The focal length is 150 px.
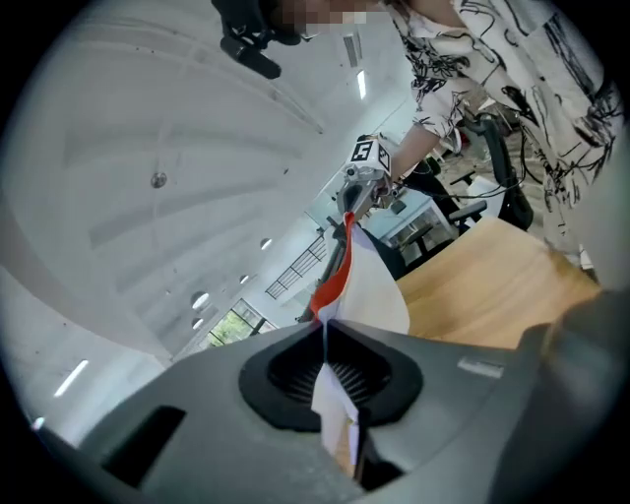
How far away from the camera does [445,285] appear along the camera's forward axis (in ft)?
1.516

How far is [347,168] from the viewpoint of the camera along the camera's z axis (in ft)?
1.003

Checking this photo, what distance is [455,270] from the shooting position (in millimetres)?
465

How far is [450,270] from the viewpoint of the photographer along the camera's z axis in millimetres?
485

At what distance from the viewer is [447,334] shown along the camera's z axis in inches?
13.20

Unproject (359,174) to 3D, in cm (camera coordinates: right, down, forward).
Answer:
(8.7, -16.3, 30.0)

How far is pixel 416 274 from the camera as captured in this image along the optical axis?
631 mm

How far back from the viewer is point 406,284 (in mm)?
644

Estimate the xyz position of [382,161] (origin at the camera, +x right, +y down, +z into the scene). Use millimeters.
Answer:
(129, -180, 269)

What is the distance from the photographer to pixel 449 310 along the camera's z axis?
0.383 meters

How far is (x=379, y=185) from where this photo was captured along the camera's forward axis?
291mm
